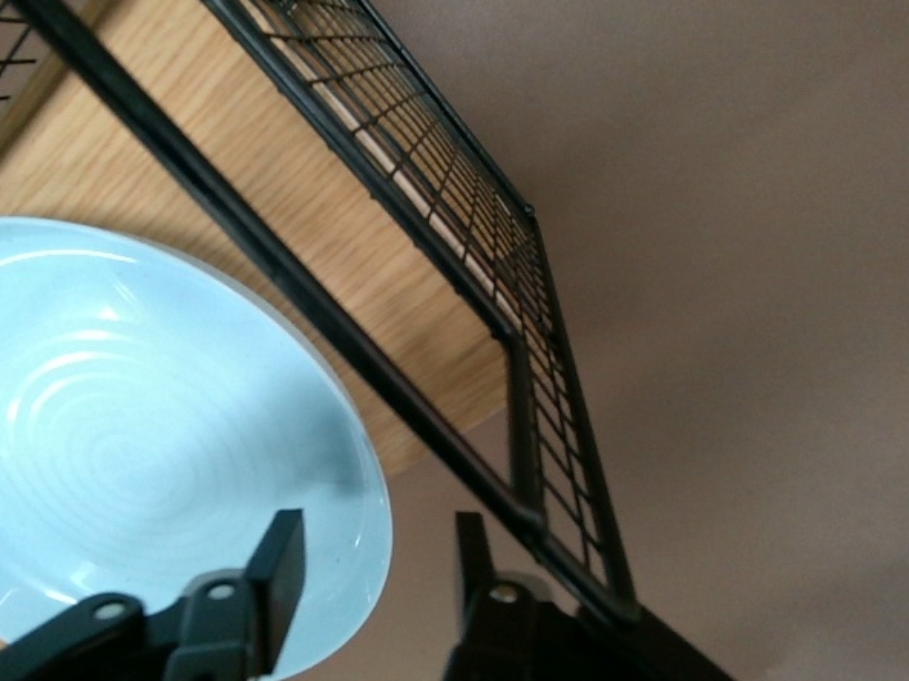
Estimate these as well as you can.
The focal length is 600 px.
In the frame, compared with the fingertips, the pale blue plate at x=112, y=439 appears higher.
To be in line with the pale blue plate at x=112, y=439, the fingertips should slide 9 cm left.
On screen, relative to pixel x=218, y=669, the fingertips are higher.
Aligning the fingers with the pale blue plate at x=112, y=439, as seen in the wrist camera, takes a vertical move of 2 cm up.
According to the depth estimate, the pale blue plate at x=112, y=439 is 19 cm from the camera.
